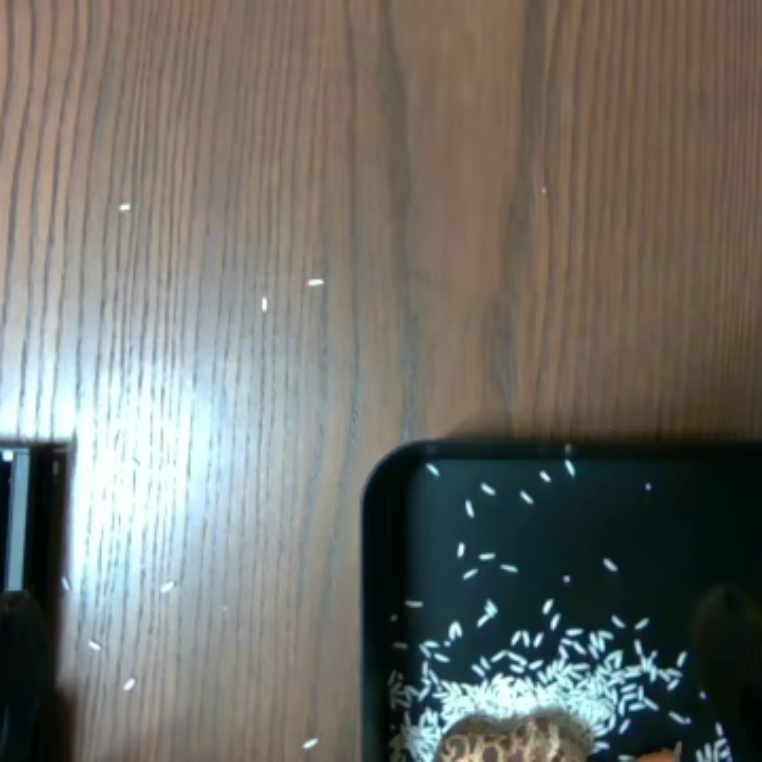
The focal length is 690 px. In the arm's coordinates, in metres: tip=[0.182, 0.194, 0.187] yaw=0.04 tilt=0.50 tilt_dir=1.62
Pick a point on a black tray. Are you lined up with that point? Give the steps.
Black tray: pixel (684, 509)
Spot straight below the gripper: (370, 492)
Offset right in the image ~ 0.131 m
Offset up in the image ~ -0.009 m
Image right, in the arm's axes = (cos(yaw), sin(yaw)) = (cos(0.04), sin(0.04)) = (0.999, 0.040)
Image up, in the arm's axes = (-sin(yaw), cos(yaw)) = (-0.040, 0.999)
Move = offset right * image right + offset up * image up = 0.131 * (0.999, 0.040) + (-0.009) * (-0.040, 0.999) = (0.131, -0.004) m
Goal = tip + move = (0.182, 0.194) + (0.131, -0.004) = (0.313, 0.190) m
Distance to move = sqrt(0.131**2 + (-0.004)**2) = 0.131 m
Lined up (within 0.02 m)? 0.131 >= 0.02, so no
